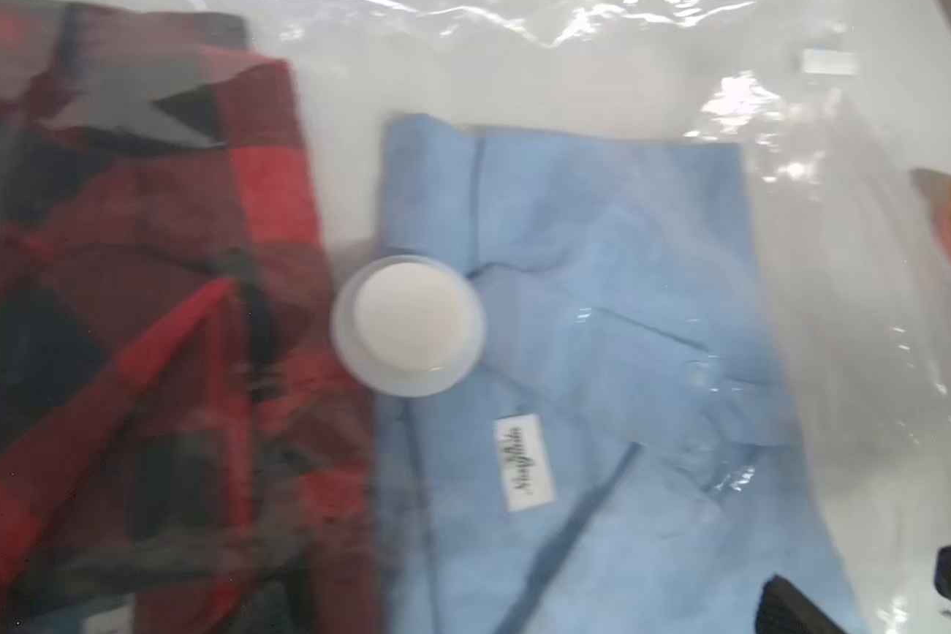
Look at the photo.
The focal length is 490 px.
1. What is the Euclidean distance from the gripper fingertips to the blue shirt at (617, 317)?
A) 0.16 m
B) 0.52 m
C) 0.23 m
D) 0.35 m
A)
